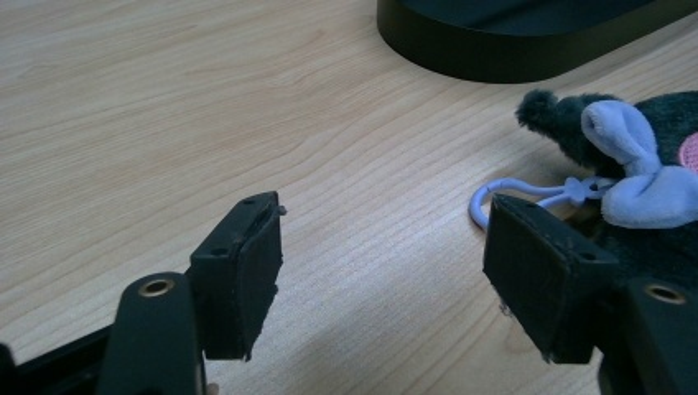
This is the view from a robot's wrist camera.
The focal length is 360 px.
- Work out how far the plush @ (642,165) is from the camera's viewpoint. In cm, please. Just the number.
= 12.2
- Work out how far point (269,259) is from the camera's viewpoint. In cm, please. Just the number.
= 8.8
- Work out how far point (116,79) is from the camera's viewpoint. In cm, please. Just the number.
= 22.0
